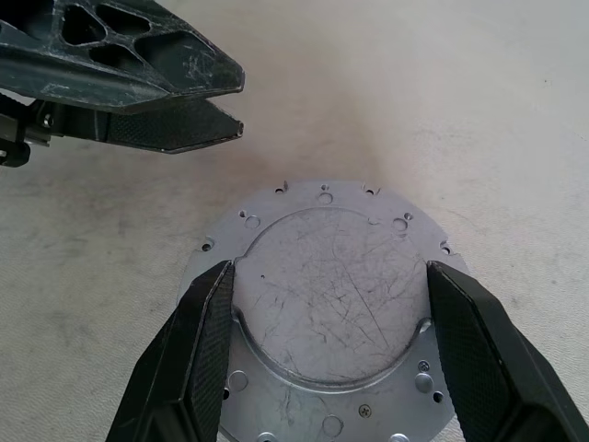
Q1. Judging by depth only, is point <452, 257> nearer to the viewer than point <107, 33>? (yes/no)
A1. no

Q2. Checking: how far is point <305, 195> from my camera right now in millimetres?
A2. roughly 117 mm

Q3. What's the distance from my viewpoint to point <201, 41> in millimetres?
A3. roughly 82 mm

Q4. How far into the scene is point <75, 389>, counting from the camera in millimetres?
A4. roughly 123 mm

Q5. If you stretched a string from point <72, 236> straight to point <201, 41>, how long would it be in millimetres?
A5. roughly 113 mm

